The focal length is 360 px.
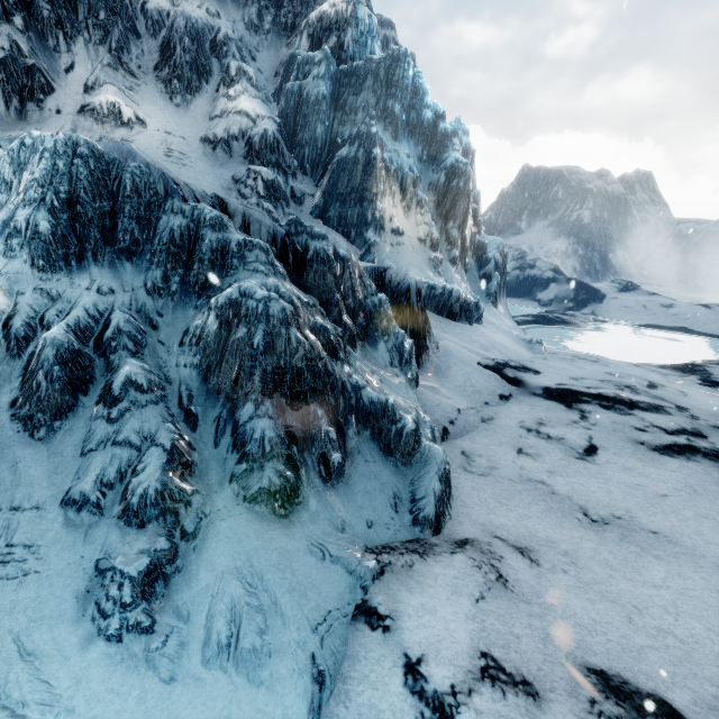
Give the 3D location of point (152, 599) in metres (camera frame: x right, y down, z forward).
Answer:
(-1.81, 2.10, 3.14)

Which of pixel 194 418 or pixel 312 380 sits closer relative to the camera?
pixel 194 418

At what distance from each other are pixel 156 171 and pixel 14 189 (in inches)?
75.2

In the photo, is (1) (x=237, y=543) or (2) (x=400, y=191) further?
(2) (x=400, y=191)

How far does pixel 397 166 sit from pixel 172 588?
19990mm

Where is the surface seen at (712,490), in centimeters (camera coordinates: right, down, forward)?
(681, 252, 693)

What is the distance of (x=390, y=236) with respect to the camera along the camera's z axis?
17516 mm

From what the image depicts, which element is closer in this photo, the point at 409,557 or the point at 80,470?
the point at 80,470

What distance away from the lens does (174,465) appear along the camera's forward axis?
12.8 feet

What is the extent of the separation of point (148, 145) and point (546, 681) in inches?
775

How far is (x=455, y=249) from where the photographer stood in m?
20.0

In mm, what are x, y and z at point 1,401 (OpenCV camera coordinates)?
(-3752, 442, 3770)

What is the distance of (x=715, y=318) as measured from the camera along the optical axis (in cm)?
3631

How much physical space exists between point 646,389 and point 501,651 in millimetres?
12413

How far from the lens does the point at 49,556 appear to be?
10.2 feet

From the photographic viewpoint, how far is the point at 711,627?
418 centimetres

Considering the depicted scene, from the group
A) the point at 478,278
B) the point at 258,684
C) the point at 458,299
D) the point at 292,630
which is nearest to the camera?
the point at 258,684

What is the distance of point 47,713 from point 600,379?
15.3 meters

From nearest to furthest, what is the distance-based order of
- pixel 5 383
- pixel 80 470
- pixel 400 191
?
pixel 80 470 → pixel 5 383 → pixel 400 191

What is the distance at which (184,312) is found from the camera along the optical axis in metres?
5.39

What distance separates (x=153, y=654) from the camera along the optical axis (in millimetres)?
2893

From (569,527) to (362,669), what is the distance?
399 cm

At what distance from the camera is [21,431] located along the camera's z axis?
146 inches
